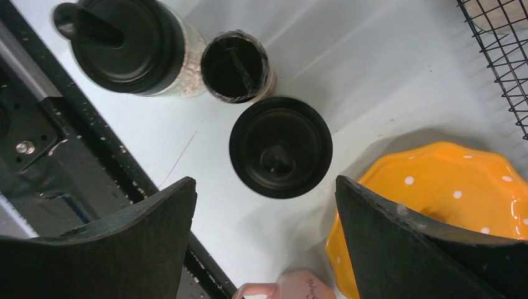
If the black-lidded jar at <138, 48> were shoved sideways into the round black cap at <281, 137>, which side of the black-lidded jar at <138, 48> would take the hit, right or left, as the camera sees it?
right
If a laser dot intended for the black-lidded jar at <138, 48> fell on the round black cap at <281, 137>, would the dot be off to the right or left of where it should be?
right
